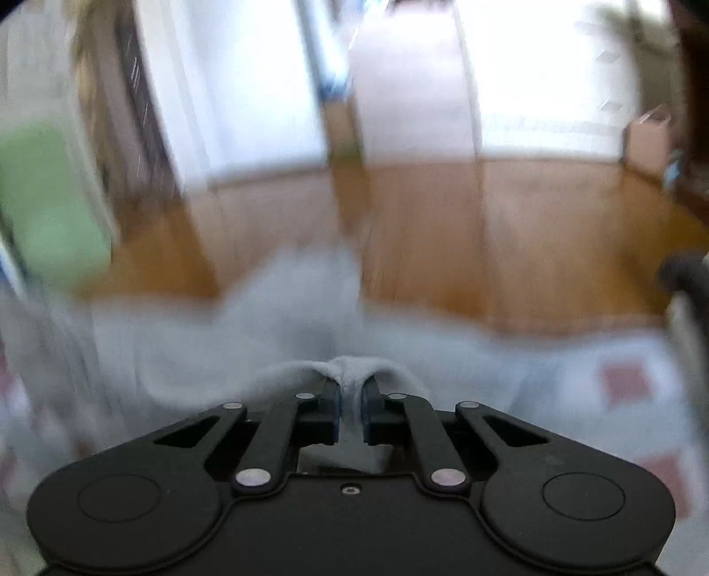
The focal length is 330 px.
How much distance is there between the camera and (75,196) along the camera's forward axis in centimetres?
77.3

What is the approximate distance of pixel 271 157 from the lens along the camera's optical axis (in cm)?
138.1

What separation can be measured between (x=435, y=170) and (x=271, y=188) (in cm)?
57.6

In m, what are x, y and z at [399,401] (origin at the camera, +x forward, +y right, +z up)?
(0.094, 0.015, -0.030)

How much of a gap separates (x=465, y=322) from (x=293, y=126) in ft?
4.05

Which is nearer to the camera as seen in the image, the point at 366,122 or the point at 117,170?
the point at 366,122

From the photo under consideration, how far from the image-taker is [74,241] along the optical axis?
0.79 m

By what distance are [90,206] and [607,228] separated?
4.858 ft

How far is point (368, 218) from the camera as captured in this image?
0.71 meters

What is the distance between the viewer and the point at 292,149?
52.30 inches

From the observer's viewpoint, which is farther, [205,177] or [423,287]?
[205,177]

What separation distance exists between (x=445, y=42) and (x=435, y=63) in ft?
0.31

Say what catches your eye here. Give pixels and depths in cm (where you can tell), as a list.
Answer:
- cardboard box [647,138]
- checked cover [621,381]: 24.2 cm

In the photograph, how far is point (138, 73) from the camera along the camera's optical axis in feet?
4.73

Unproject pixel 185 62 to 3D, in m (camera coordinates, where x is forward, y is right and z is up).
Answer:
(1.179, -0.836, 1.205)

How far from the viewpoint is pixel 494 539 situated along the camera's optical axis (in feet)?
0.12

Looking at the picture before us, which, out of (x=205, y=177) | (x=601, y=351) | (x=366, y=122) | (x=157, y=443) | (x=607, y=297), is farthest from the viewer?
(x=205, y=177)

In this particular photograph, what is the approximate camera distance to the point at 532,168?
0.91 m
